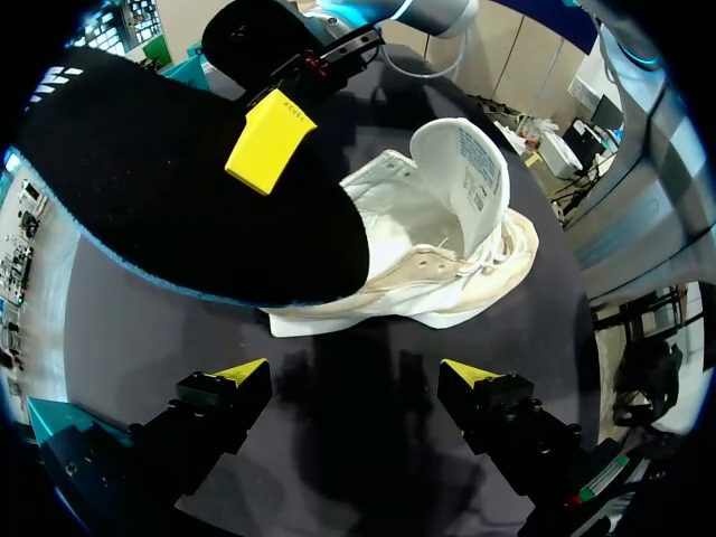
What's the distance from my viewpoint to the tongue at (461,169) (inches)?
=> About 5 inches.
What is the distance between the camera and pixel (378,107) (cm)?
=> 35 centimetres, roughly.
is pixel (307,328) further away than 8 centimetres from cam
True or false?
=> true
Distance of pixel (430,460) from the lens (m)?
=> About 0.17 metres from the camera.
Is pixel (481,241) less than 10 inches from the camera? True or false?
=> true
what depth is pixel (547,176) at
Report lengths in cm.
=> Looks like 138 centimetres.
